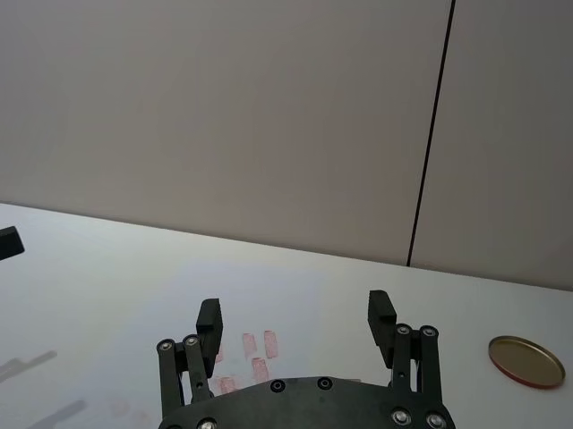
> Distance of the spot at [415, 401] relative to the spot at [273, 113] in centimetres?
About 45.2 centimeters
> Is the spot at [273, 113] nearer to the camera than the spot at [201, 202], or the other way round?
The spot at [273, 113]
> How far would I have to move to get from the spot at [97, 359] to the spot at [453, 160] in a straight line in centimetres?
About 47.5 centimeters
> For this image, determine the depth of the spot at [415, 401]. (Unit: centimetres)
About 9.7 centimeters
> For the spot at [391, 250] and the spot at [329, 368], whose distance to the camera is larger?
The spot at [391, 250]
> Which sits in front relative to the camera, the spot at [97, 359] or the spot at [453, 160]?
The spot at [97, 359]
